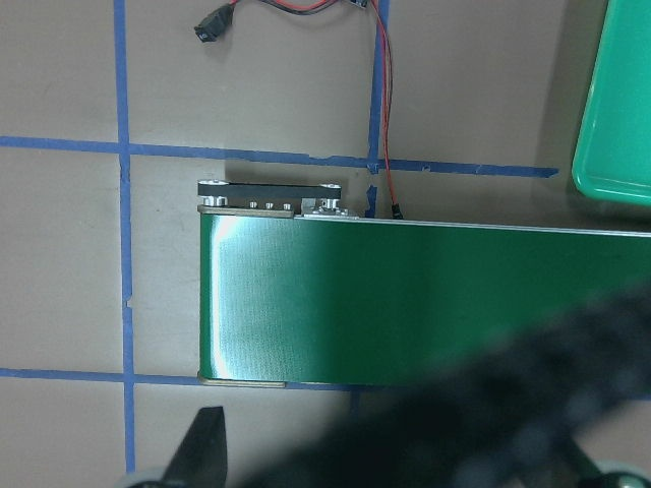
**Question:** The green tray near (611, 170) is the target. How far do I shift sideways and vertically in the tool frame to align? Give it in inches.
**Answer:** You'd move 10.7 in right and 3.9 in up.

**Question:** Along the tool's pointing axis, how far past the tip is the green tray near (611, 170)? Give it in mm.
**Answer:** Looks like 321 mm.

